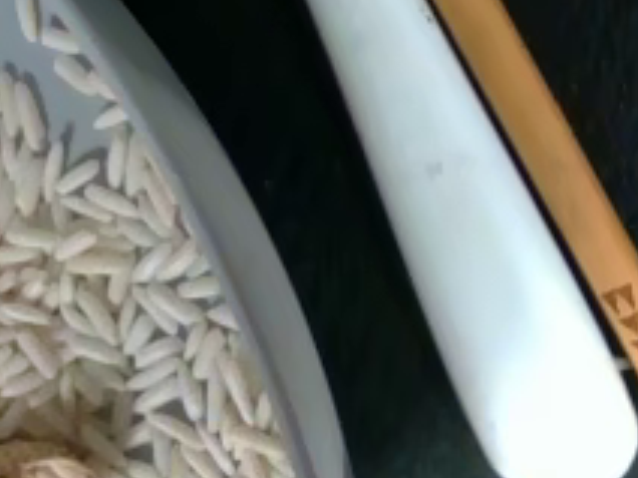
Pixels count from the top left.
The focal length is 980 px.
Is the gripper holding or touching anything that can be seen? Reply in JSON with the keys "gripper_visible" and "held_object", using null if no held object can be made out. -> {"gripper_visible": false, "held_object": null}
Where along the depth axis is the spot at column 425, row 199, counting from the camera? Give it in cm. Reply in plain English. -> Its depth is about 12.5 cm.
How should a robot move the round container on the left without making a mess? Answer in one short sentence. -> Keep it level and move it slowly so the loose contents don't spill.
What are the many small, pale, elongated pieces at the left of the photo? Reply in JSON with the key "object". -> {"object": "grains of rice"}
